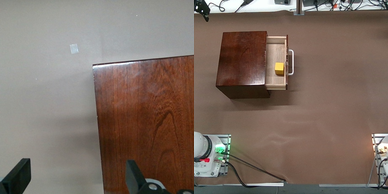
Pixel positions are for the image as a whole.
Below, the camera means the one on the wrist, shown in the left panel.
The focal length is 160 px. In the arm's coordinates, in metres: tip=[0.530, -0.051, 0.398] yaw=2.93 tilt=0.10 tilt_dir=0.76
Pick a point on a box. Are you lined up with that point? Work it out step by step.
Box: at (158, 125)
Spot straight below the gripper: (92, 100)
Error right in the image ≈ 0.153 m
Error up in the image ≈ -0.025 m
Image right, in the arm's axes = (cos(yaw), sin(yaw)) = (cos(2.93), sin(2.93)) = (-0.978, 0.210)
Image up, in the arm's axes = (-sin(yaw), cos(yaw)) = (-0.210, -0.978)
Move = error right × image right + error up × image up = 0.153 × (-0.978, 0.210) + (-0.025) × (-0.210, -0.978) = (-0.144, 0.057) m
Goal = tip + move = (0.530, -0.051) + (-0.144, 0.057) = (0.386, 0.006) m
Length of the move = √((-0.144)² + 0.057²) = 0.155 m
Lined up (within 0.02 m)? 0.155 ≥ 0.02, so no
